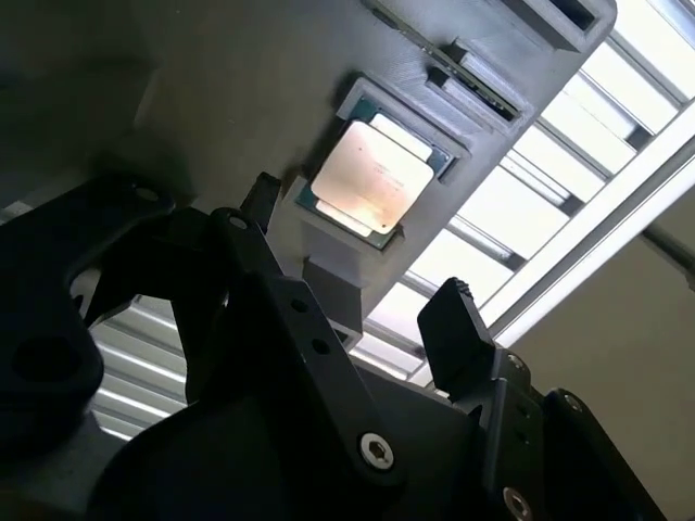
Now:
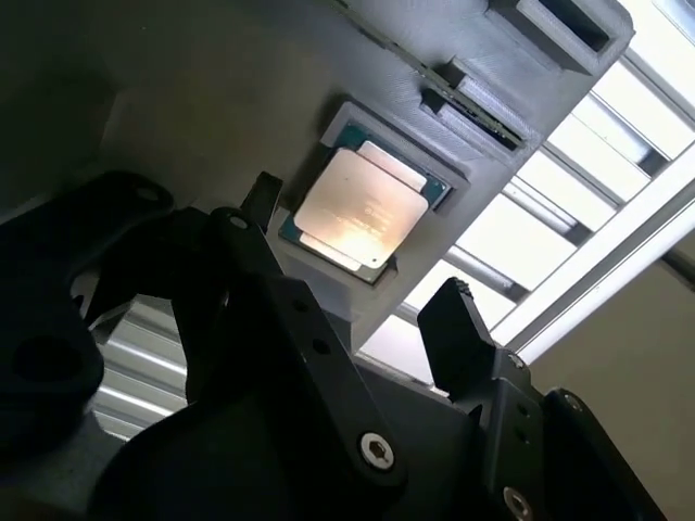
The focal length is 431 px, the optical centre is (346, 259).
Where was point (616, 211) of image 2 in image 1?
[605, 183]
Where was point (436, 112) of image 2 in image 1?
[440, 86]
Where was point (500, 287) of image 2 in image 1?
[499, 256]
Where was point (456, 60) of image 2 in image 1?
[459, 40]
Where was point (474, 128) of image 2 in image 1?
[475, 100]
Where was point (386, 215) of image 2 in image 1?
[394, 183]
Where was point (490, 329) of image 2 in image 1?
[489, 297]
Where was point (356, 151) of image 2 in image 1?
[369, 123]
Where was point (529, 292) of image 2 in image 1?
[526, 261]
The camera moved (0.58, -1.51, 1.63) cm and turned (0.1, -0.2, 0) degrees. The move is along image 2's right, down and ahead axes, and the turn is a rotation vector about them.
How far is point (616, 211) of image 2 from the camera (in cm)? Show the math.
Same point in image 1: (605, 183)
Lens distortion: small
Corrected for the turn = (605, 183) rotated by (-0.1, 0.2, 0) degrees = (607, 184)
Parallax in y = 184 - 211 = -27 px
Pixels from centre = 184 - 259 = -75 px
Depth = (focal length · move down - pixels from centre · move ahead) / parallax = (431 · (-1.51) - (-75) · 1.63) / (-27) = (-650.81 - (-122.25)) / (-27) = -528.56 / (-27) = 19.6 cm
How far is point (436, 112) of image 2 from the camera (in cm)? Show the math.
Same point in image 1: (440, 86)
Lens distortion: small
Corrected for the turn = (440, 86) rotated by (-0.1, 0.2, 0) degrees = (442, 87)
Parallax in y = 87 - 112 = -25 px
Pixels from centre = 87 - 259 = -172 px
Depth = (focal length · move down - pixels from centre · move ahead) / parallax = (431 · (-1.51) - (-172) · 1.63) / (-25) = (-650.81 - (-280.36)) / (-25) = -370.45 / (-25) = 14.8 cm
